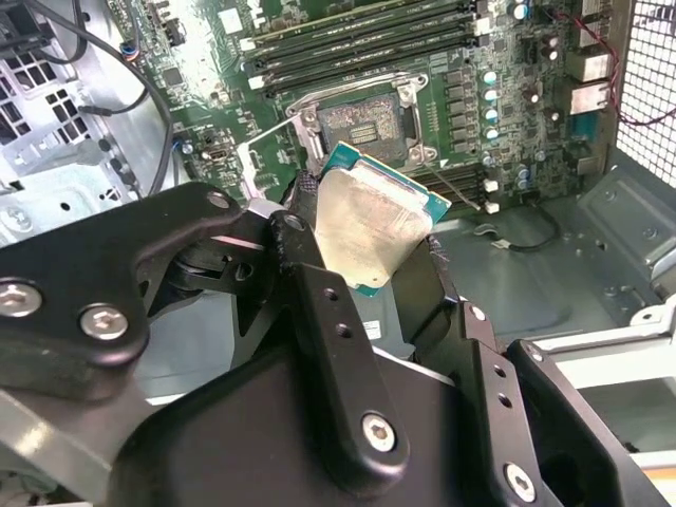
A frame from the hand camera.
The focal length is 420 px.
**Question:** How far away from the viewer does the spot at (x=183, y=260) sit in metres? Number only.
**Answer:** 0.100

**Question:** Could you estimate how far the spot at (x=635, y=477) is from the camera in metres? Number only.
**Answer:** 0.083

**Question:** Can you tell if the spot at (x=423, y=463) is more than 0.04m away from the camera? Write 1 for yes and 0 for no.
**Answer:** 1

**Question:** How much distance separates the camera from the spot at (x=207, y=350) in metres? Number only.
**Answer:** 0.299

